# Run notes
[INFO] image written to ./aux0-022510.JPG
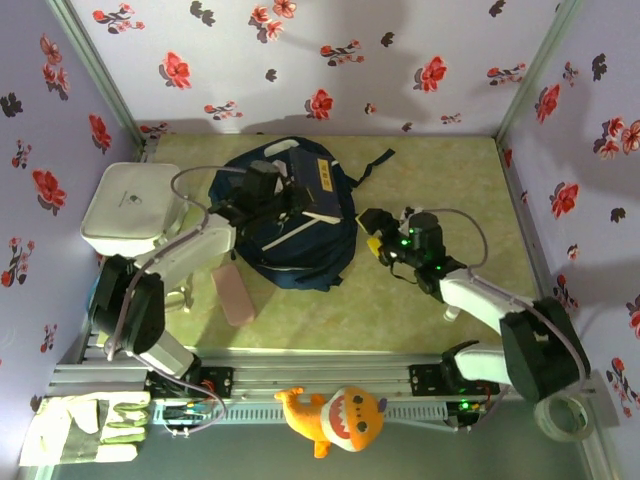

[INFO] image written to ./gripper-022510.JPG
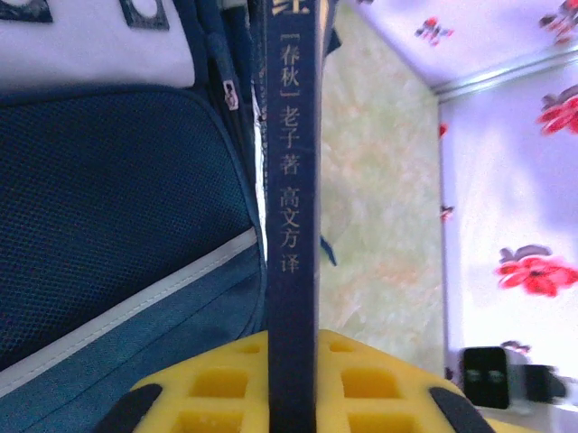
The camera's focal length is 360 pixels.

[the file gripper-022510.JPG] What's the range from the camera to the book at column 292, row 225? ~6 cm
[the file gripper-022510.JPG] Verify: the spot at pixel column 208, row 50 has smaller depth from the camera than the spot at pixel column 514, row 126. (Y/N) Y
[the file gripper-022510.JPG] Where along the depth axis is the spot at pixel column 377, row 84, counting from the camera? ~52 cm
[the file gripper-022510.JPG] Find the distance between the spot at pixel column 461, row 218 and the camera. ~68 cm
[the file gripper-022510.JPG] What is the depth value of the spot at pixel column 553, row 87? ~60 cm
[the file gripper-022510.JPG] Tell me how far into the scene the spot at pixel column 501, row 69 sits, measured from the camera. ~64 cm
